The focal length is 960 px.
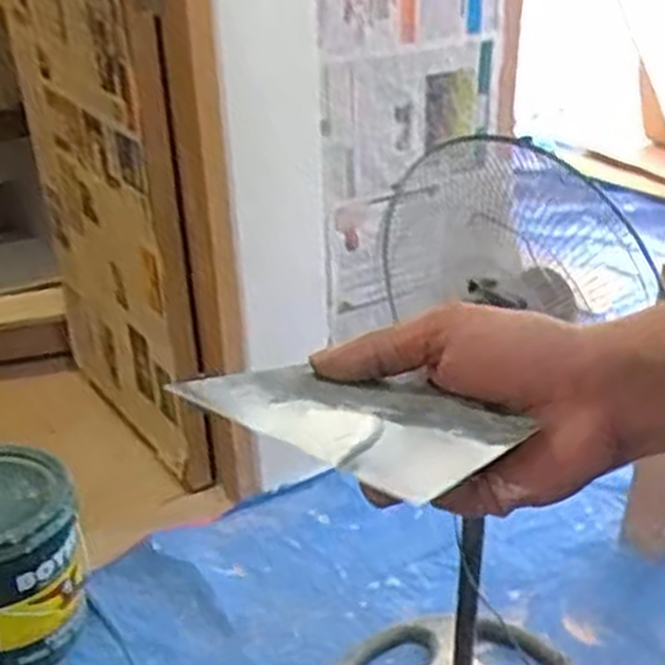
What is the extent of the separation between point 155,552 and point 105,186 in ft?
2.449

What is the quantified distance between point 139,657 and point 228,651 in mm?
159

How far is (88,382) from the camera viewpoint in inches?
100.61

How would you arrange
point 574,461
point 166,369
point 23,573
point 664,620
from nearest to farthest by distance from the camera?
point 574,461
point 23,573
point 664,620
point 166,369

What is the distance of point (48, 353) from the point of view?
105.84 inches

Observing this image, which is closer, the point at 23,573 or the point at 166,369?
the point at 23,573

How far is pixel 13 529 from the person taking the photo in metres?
1.537

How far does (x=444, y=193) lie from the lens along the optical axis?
220.9 cm

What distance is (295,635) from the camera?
69.53 inches

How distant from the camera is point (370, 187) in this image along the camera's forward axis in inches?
83.35

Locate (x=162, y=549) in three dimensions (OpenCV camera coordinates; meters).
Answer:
(-0.343, 0.439, 1.928)

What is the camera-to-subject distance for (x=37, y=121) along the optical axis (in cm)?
224.4

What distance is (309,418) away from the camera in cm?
38.1

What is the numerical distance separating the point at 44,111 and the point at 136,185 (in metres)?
0.385

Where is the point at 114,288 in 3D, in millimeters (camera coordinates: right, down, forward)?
(-475, -87, 2203)

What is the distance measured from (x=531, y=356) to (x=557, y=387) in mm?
18

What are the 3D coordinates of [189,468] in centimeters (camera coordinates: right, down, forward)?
(-32.3, 31.2, 218.7)

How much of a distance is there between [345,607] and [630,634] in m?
0.556

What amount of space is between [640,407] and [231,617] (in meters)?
1.525

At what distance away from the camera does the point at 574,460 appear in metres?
0.393

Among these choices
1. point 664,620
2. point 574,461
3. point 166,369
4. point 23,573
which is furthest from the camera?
point 166,369

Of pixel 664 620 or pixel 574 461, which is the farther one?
pixel 664 620
